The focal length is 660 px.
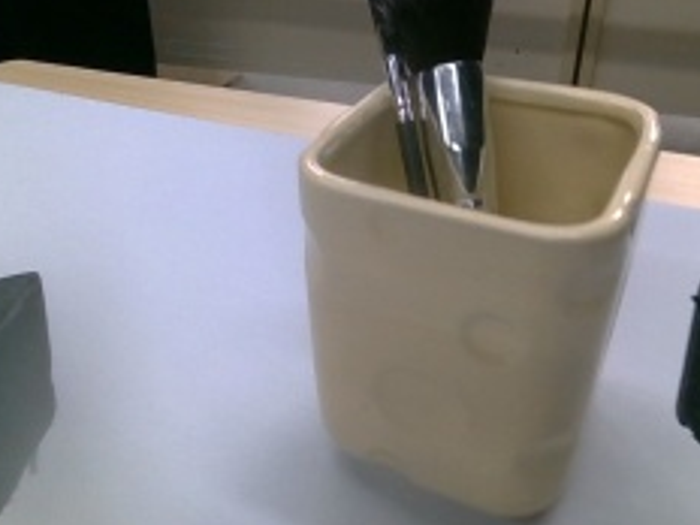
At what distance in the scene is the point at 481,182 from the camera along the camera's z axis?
0.639 ft

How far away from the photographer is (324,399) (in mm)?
212

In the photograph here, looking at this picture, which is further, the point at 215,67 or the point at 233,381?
the point at 215,67

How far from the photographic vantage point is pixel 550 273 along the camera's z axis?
0.476ft

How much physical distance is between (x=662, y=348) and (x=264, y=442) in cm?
15.8

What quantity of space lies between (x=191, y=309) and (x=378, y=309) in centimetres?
14.2

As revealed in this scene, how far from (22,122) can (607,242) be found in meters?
0.448

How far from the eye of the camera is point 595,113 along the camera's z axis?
196mm

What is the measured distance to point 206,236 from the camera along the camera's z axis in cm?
33.7

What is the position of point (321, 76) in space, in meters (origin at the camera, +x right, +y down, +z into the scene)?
(-0.074, -0.463, 1.626)

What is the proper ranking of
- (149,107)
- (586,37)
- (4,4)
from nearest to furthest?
(149,107)
(4,4)
(586,37)

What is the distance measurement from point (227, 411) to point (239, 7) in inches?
60.28

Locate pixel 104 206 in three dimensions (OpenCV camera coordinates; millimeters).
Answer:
(-141, -32, 365)

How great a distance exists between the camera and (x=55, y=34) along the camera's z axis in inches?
45.83

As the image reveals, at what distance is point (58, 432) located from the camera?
9.30 inches

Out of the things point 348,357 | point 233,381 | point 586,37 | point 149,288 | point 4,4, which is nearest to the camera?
point 348,357

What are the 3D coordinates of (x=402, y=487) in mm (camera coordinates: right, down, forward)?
(17, 73, 216)

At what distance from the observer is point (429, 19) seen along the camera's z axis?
194 millimetres

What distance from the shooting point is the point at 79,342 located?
10.85 inches

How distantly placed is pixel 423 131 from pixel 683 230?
18.9cm

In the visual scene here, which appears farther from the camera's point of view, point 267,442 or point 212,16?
point 212,16

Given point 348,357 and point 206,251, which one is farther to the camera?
point 206,251

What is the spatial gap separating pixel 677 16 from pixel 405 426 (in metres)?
1.360
